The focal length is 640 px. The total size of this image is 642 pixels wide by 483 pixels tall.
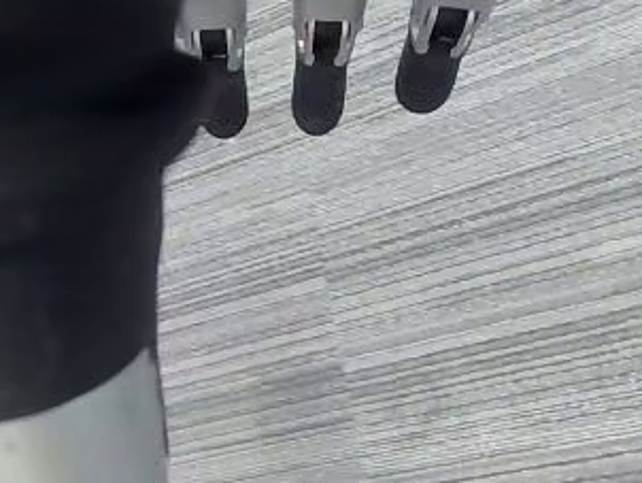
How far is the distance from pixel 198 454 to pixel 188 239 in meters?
0.243

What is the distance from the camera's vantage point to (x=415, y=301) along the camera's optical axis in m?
0.625

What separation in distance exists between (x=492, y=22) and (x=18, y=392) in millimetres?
726

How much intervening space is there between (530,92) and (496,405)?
0.307 m

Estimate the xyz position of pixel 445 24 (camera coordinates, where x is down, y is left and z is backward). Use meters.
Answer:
(-0.047, -0.027, -0.147)

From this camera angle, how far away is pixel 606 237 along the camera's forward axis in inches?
23.54

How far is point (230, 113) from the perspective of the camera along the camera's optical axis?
184 mm

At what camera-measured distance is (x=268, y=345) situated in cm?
65.3

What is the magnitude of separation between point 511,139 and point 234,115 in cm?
51.5

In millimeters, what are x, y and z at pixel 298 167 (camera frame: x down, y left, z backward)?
(-82, 25, -717)

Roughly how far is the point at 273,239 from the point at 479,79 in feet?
0.874

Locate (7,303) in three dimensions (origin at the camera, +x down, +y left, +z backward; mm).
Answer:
(5, 25, -49)

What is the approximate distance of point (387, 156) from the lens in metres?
0.688

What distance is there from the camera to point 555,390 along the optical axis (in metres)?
0.567

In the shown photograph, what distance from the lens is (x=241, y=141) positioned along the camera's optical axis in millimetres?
755

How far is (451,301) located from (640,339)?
0.154m

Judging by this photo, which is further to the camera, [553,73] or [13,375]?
[553,73]

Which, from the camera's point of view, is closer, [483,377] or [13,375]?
[13,375]

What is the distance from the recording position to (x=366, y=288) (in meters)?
0.643

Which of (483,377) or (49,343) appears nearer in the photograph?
(49,343)

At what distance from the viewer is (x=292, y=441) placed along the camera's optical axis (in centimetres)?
61.2
